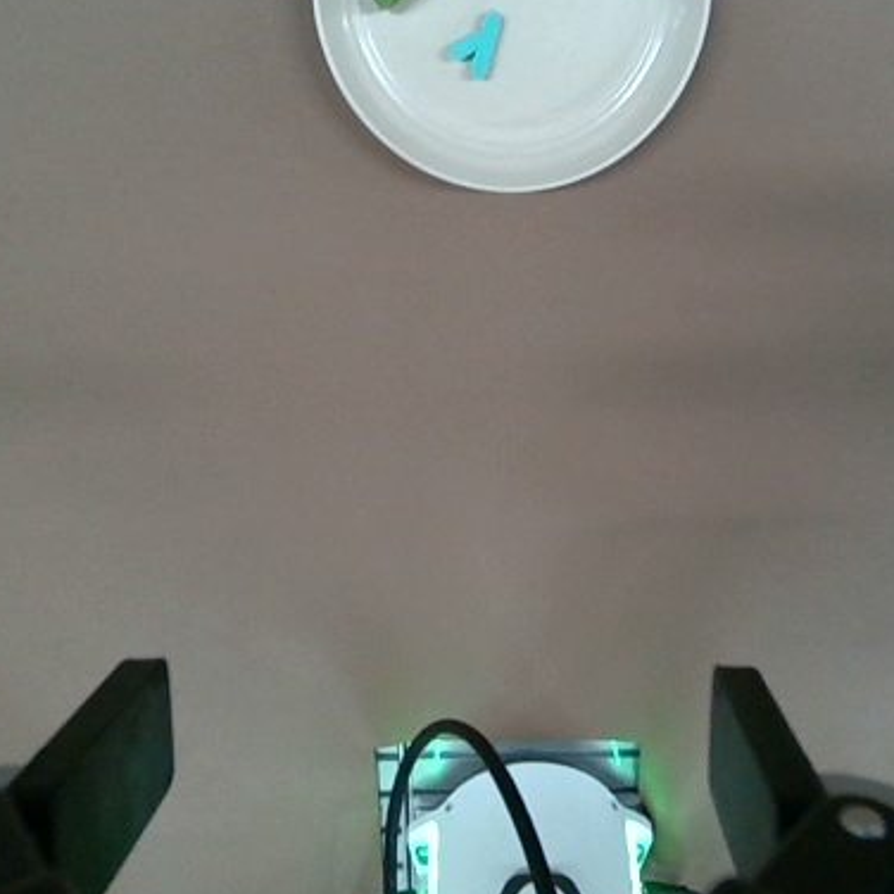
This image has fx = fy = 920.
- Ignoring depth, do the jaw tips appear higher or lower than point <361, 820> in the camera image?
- In the camera image, the jaw tips appear higher than point <361, 820>.
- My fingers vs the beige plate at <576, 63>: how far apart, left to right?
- Approximately 0.049m right.
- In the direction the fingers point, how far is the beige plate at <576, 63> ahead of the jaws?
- 0.348m.
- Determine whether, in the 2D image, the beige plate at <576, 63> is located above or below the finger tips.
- The beige plate at <576, 63> appears above the finger tips in the 2D image.
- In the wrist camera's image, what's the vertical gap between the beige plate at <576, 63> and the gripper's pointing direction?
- Around 0.174m up, I think.
